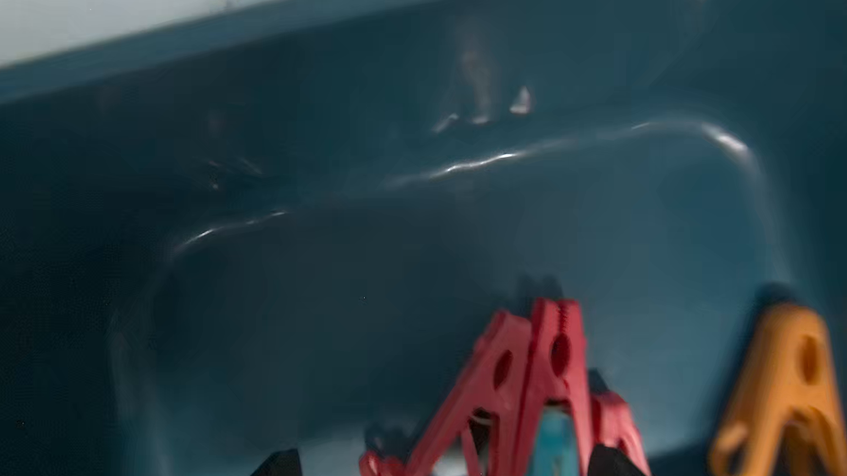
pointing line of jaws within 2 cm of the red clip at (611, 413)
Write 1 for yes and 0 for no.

0

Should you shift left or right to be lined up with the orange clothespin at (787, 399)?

Looks like right.

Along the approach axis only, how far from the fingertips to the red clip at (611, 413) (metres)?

Around 0.016 m to go.

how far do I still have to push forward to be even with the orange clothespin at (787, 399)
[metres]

0.016 m from the fingertips.

